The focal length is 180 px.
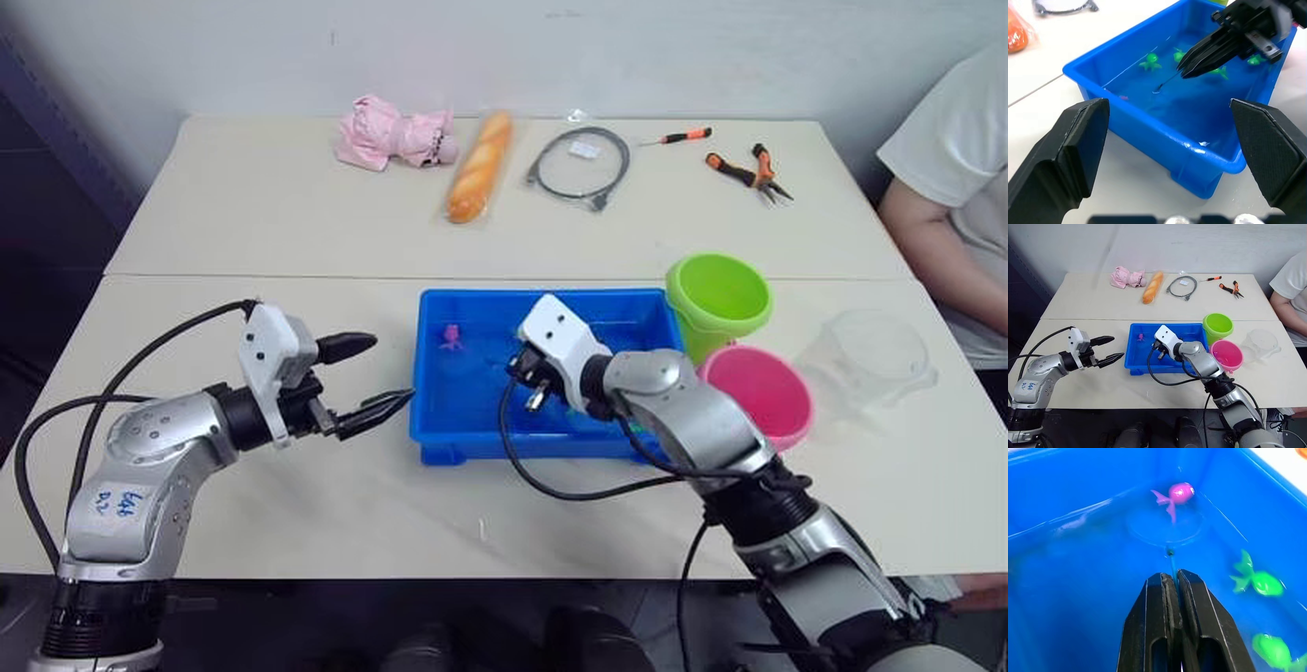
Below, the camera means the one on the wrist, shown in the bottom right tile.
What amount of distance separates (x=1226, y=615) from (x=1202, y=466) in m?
0.128

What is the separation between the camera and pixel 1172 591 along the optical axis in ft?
0.247

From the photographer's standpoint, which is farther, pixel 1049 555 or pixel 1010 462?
pixel 1049 555

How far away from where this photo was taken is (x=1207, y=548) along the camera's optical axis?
15.1cm

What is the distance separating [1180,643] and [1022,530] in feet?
0.458

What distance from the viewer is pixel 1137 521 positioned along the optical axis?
0.511 ft

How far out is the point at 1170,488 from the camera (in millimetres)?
162

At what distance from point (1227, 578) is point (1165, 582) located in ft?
0.261

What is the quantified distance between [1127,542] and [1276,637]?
0.127 meters

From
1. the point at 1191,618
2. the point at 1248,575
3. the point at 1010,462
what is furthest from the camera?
the point at 1248,575

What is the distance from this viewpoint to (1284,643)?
4.53 inches

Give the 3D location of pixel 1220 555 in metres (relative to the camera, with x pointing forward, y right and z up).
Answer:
(0.149, 0.051, 0.003)

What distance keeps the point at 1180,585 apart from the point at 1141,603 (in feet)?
0.068

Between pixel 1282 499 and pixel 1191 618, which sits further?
pixel 1282 499

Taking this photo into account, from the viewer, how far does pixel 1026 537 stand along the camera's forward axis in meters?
0.137

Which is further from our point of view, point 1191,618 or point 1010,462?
point 1010,462

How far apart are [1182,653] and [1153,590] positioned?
0.025 meters

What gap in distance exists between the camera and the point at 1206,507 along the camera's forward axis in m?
0.161

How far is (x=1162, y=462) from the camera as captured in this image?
152 millimetres

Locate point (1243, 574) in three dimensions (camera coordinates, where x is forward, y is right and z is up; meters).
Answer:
(0.141, 0.067, -0.012)

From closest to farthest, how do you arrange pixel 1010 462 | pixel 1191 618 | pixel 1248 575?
pixel 1191 618 < pixel 1010 462 < pixel 1248 575

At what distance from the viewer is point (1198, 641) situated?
0.186ft

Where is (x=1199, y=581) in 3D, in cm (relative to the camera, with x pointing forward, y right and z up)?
(7.5, 1.7, -1.0)
